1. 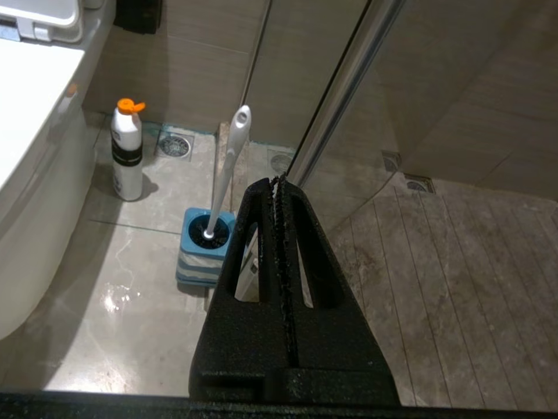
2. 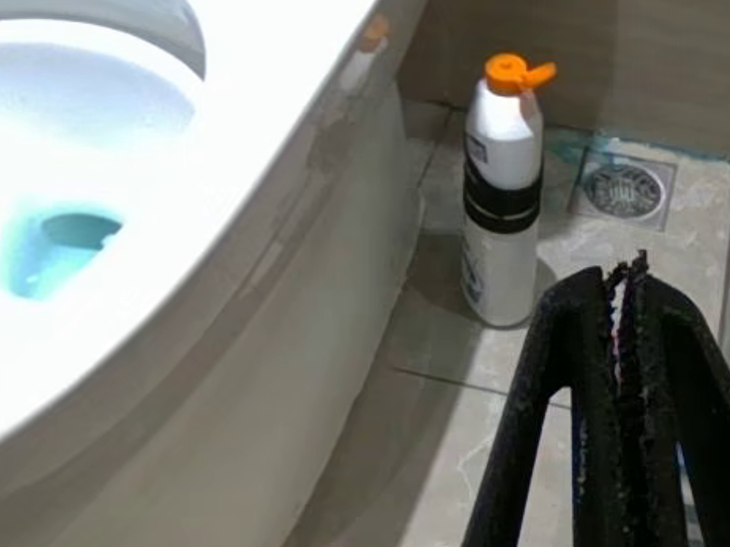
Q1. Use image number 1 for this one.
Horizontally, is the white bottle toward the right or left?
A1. left

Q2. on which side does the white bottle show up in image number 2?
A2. right

